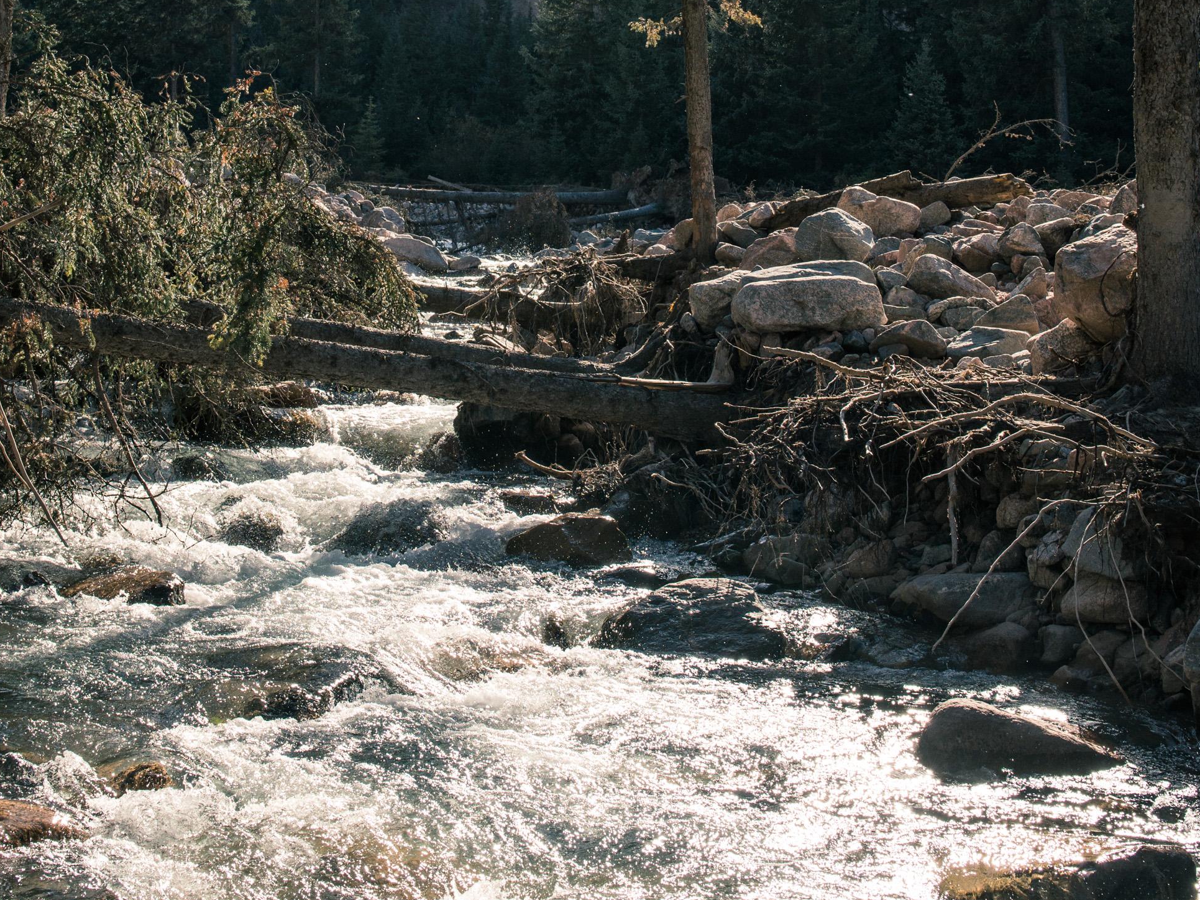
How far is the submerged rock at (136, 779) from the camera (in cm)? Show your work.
Endpoints: (107, 783), (171, 774)
Physical size ≈ 27.5 cm
Apparent size = √((171 - 107)² + (783 - 774)²) = 65 px
Focal length ≈ 1310 px
Distance = focal length × physical size / apparent size = 1310 × 27.5 / 65 = 554.2 cm
